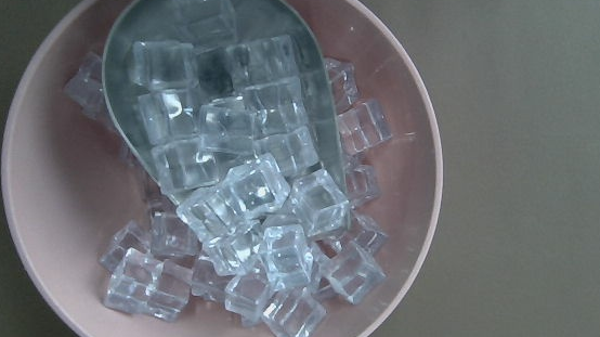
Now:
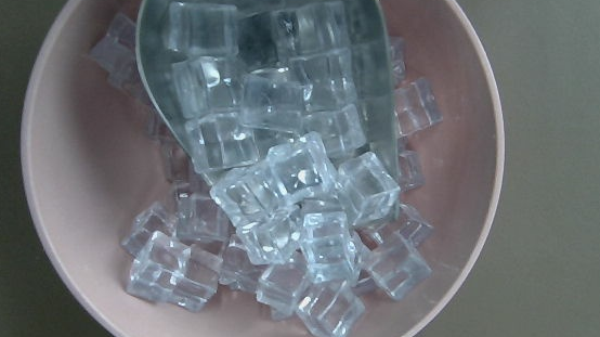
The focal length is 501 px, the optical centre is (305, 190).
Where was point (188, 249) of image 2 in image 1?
[161, 264]
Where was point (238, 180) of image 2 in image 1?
[200, 199]
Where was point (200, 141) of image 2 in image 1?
[166, 165]
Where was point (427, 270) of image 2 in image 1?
[381, 275]
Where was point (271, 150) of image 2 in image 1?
[231, 170]
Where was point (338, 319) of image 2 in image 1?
[300, 323]
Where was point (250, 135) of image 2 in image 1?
[211, 158]
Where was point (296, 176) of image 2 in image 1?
[253, 193]
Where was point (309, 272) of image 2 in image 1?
[270, 281]
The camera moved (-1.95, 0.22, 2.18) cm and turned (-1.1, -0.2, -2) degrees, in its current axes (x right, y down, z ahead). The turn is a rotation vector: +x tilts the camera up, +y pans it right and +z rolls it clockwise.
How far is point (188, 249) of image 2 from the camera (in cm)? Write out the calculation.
In image 1: (161, 264)
Lens distortion: small
Corrected for the turn = (161, 264) rotated by (1.1, 0.2, 2) degrees = (161, 249)
Shift in x = 161 − 188 = -27 px
Pixels from centre = 161 − 305 = -144 px
Depth = (focal length × move right − pixels from centre × move ahead) / shift = (501 × (-1.95) − (-144) × 2.18) / (-27) = (-976.95 − (-313.92)) / (-27) = -663.03 / (-27) = 24.6 cm
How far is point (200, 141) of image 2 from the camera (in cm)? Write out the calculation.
In image 1: (166, 165)
Lens distortion: small
Corrected for the turn = (166, 165) rotated by (1.1, 0.2, 2) degrees = (169, 151)
Shift in x = 169 − 200 = -31 px
Pixels from centre = 169 − 305 = -136 px
Depth = (focal length × move right − pixels from centre × move ahead) / shift = (501 × (-1.95) − (-136) × 2.18) / (-31) = (-976.95 − (-296.48)) / (-31) = -680.47 / (-31) = 22.0 cm
